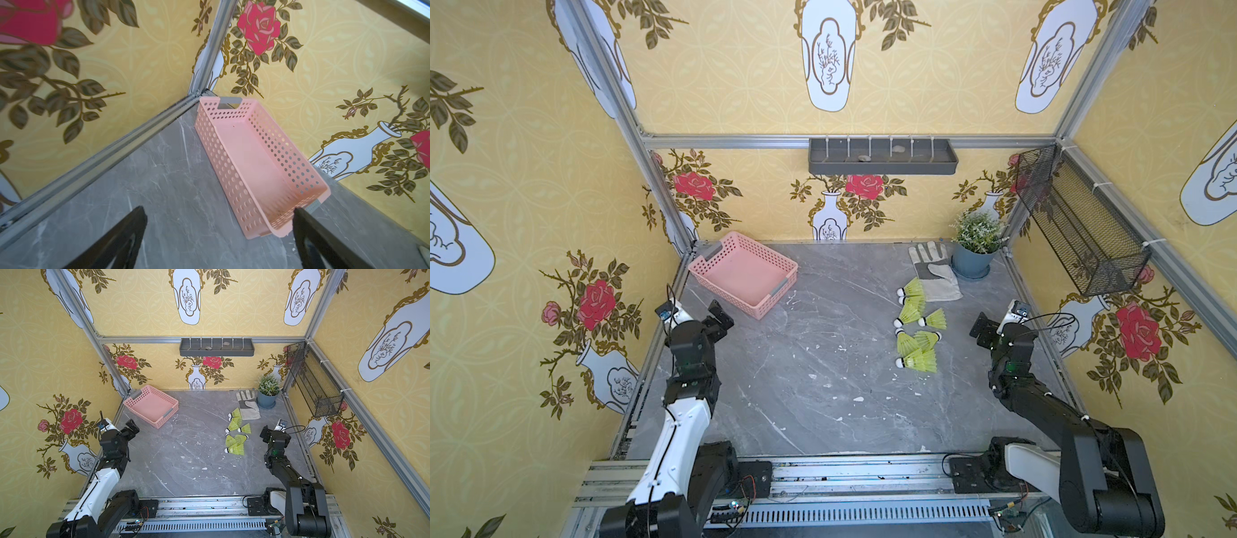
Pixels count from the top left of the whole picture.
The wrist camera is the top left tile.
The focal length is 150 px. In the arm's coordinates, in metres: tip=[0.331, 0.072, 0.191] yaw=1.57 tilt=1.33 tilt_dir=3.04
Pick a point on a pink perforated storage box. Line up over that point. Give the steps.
Pink perforated storage box: at (246, 149)
Where the gripper would land: (165, 265)
Error right in the picture ≈ 0.169 m
Error up in the picture ≈ 0.251 m
Picture right, in the arm's axes = (cos(yaw), sin(yaw)) = (cos(1.57), sin(1.57)) = (0.001, 1.000)
Picture up, in the arm's axes = (-sin(yaw), cos(yaw)) = (-1.000, 0.001)
Move = error right · picture right + error up · picture up = 0.169 · (0.001, 1.000) + 0.251 · (-1.000, 0.001) = (-0.251, 0.169) m
Target = tip + move = (0.331, 0.072) + (-0.251, 0.169) = (0.080, 0.241) m
Length of the move = √((-0.251)² + 0.169²) = 0.303 m
Already lined up (within 0.02 m)? 0.303 ≥ 0.02, so no
